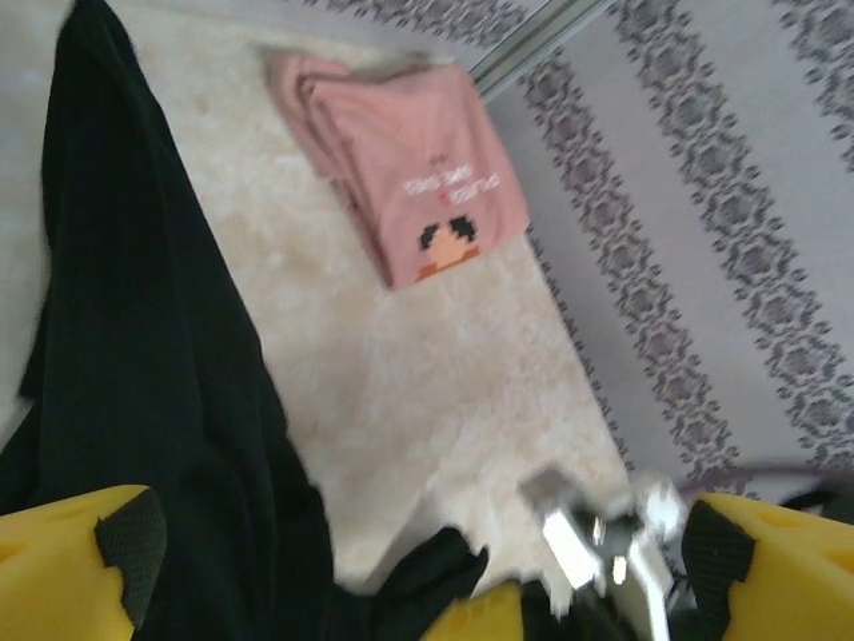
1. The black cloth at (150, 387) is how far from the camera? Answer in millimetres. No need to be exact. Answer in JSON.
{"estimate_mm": 291}
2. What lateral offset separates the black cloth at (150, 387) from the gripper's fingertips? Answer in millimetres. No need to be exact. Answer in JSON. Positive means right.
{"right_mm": -151}
